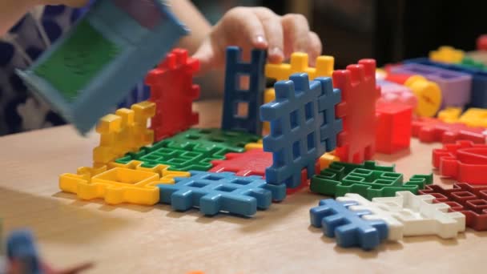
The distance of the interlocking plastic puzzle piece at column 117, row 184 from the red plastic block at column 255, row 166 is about 10.0 cm.
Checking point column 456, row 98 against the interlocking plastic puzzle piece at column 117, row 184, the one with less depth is the interlocking plastic puzzle piece at column 117, row 184.
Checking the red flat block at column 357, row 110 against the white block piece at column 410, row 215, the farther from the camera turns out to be the red flat block.
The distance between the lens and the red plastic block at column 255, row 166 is 74.0 cm.
